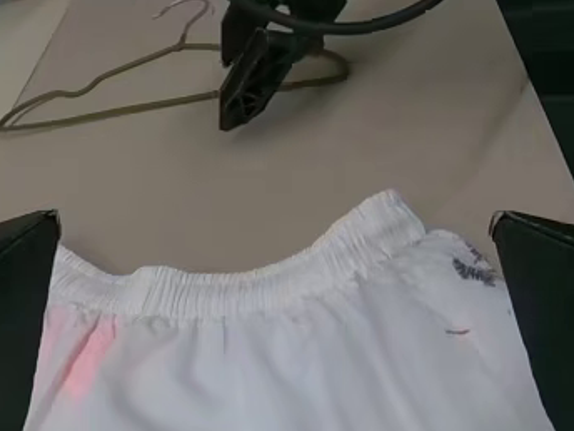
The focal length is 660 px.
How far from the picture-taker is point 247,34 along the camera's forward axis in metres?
0.36

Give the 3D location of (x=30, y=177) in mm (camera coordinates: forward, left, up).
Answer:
(432, 175, 25)

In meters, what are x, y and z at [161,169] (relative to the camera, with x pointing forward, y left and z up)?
(0.394, 0.077, 0.028)

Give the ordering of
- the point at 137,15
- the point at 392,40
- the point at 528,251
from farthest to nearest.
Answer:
the point at 137,15 → the point at 392,40 → the point at 528,251

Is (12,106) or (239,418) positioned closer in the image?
(239,418)

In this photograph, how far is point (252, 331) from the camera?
0.28 m

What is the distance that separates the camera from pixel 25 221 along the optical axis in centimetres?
9.3

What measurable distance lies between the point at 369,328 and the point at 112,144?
242mm

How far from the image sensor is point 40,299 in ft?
0.30

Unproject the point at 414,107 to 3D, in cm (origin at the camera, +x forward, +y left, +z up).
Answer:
(37.4, -7.0, 6.0)

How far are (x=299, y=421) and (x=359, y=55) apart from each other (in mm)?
257

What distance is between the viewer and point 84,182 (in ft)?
1.34

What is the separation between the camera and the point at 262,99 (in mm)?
381

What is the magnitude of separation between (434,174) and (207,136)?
5.73 inches

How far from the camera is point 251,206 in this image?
1.144 feet

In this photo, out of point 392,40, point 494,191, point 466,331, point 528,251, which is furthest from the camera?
point 392,40

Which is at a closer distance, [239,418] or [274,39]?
[239,418]

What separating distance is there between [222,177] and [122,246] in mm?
68

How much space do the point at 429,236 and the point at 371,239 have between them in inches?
0.89

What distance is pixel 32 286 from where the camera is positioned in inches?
3.46

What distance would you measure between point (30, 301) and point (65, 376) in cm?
21.7

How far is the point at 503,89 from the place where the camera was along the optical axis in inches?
14.38

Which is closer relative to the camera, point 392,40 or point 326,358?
point 326,358
